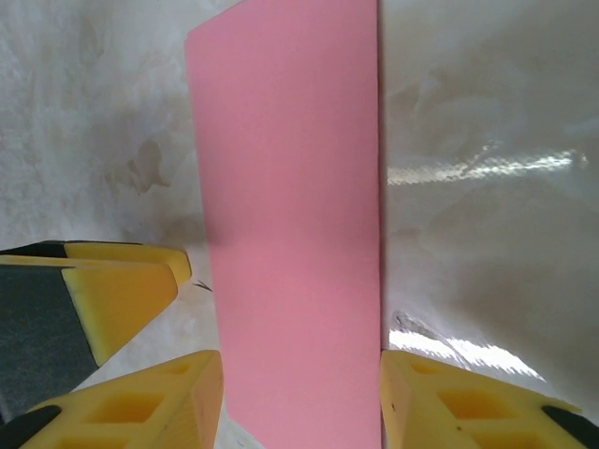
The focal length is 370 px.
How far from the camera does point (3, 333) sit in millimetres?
109

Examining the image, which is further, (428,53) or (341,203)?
(341,203)

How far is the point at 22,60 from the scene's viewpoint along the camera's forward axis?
0.302 meters

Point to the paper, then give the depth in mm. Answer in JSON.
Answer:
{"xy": [295, 224], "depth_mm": 140}

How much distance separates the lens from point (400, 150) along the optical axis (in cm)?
10.8

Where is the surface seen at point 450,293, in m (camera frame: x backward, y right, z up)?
(-0.106, 0.044, -0.019)

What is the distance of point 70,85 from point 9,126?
0.566 ft

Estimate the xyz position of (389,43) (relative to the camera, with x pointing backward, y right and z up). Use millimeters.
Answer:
(-104, 26, 53)

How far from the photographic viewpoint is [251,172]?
0.150 meters

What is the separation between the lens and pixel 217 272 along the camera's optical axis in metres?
0.178

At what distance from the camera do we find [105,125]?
22.7cm

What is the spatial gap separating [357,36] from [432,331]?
0.092 m

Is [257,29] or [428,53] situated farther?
[257,29]

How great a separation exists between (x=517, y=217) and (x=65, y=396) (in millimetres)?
106

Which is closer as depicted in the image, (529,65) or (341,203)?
(529,65)

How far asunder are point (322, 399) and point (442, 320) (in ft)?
0.217

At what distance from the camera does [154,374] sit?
0.247ft

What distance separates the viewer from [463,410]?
2.80 inches
